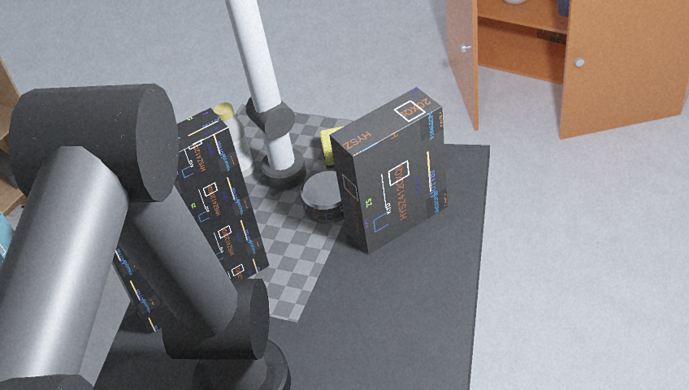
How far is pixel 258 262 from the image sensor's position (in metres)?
1.27

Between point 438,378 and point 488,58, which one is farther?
point 488,58

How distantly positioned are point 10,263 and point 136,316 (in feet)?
2.18

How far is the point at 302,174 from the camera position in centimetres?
140.2

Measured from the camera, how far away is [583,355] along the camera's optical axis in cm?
215.0

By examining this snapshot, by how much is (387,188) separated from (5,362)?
0.73m

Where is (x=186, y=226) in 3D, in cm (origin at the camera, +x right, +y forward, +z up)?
(-15.4, 81.9, -3.0)

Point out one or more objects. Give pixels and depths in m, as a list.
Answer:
- can [322, 197]: 1.333 m

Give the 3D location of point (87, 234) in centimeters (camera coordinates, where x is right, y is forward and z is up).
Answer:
(-19.3, 63.2, -3.0)

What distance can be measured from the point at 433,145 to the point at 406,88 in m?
1.78

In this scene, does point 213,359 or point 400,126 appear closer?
point 213,359

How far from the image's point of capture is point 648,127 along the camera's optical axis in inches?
105.96

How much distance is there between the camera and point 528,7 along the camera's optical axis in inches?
111.69

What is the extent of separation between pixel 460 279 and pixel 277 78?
2.00 metres

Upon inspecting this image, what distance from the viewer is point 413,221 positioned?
130.3 centimetres

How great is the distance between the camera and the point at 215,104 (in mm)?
3045

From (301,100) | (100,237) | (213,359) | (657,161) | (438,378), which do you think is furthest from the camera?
(301,100)

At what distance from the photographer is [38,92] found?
0.70 m
